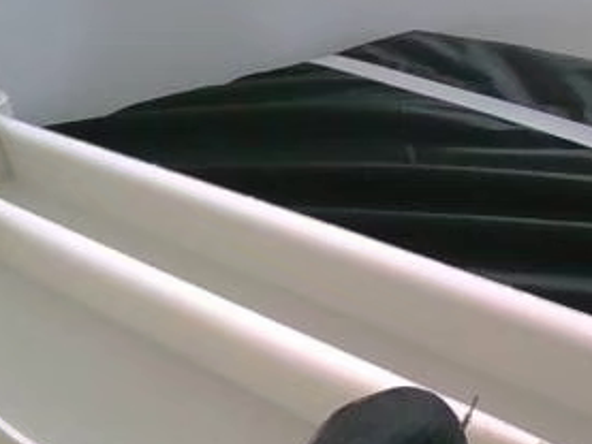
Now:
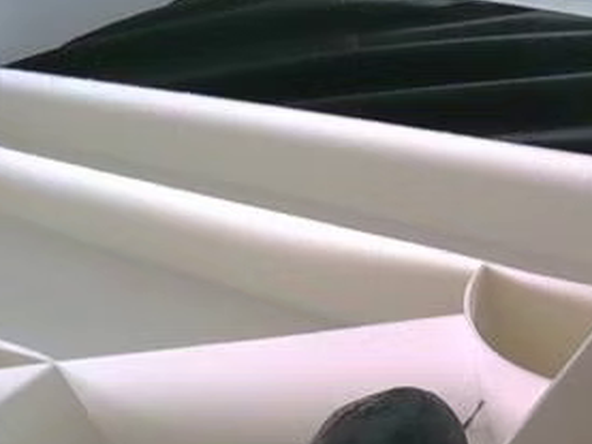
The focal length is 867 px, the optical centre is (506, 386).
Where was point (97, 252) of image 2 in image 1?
[136, 343]
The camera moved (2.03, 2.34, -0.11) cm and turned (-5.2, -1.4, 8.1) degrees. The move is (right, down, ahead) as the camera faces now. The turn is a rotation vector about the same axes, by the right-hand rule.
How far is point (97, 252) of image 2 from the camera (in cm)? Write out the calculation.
Match in image 1: (136, 343)
Lens distortion: small
Corrected for the turn = (136, 343) rotated by (5.2, 1.4, -8.1) degrees = (151, 316)
Disparity in y = 316 − 252 = 64 px
Pixels from centre = 316 − 386 = -70 px
Depth = (focal length × move down − pixels from centre × move ahead) ÷ disparity = (867 × 2.34 − (-70) × (-0.11)) ÷ 64 = (2028.78 − 7.7) ÷ 64 = 2021.08 ÷ 64 = 31.6 cm
